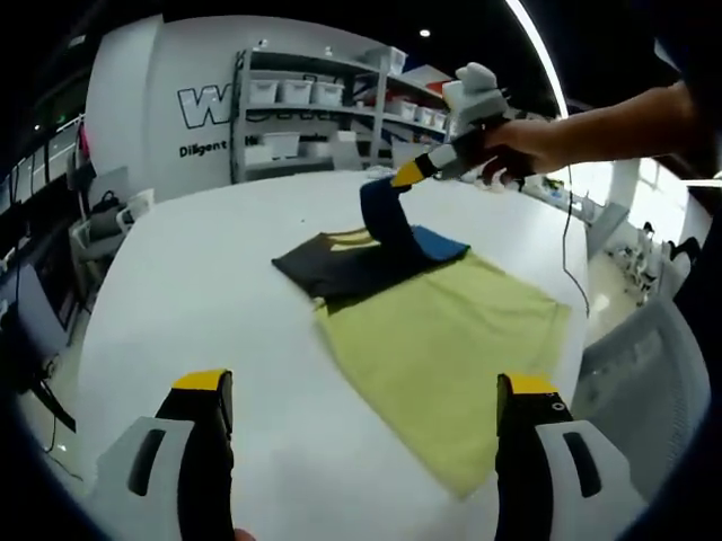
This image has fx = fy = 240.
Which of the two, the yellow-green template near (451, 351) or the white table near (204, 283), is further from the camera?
white table
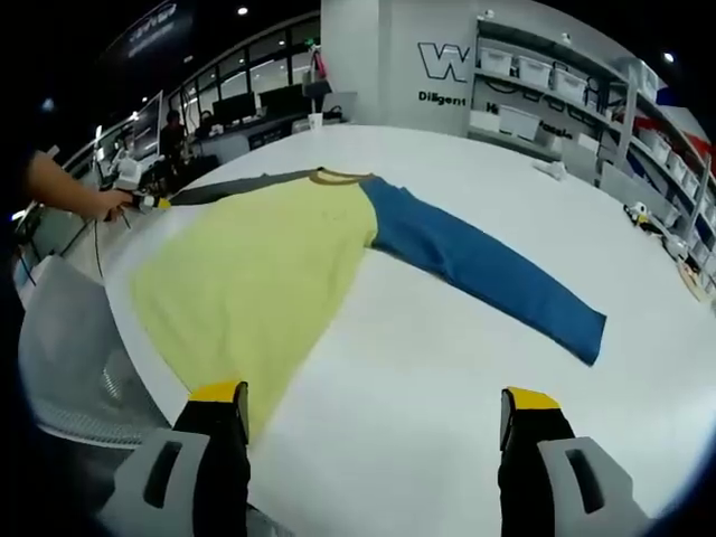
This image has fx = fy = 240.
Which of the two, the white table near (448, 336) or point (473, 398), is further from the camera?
white table near (448, 336)
